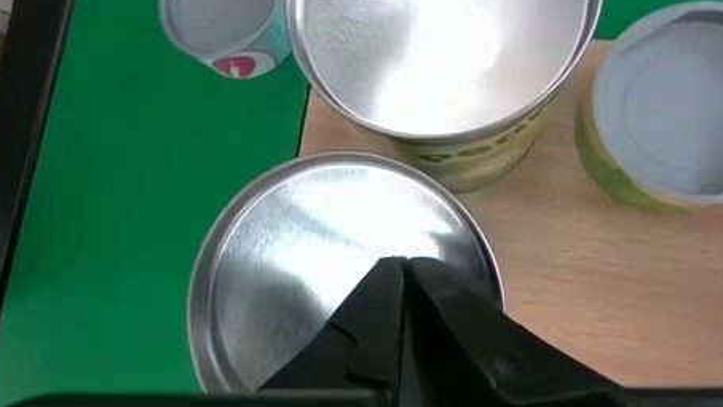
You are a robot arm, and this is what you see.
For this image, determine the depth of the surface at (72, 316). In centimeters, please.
28.1 centimeters
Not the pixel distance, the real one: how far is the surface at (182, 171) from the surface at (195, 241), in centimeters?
3.8 centimeters
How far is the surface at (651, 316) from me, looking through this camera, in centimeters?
18.3 centimeters
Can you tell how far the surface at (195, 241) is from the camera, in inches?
10.6 inches
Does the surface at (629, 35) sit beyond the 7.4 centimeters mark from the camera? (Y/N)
Y
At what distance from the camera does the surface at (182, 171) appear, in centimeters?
27.5 centimeters
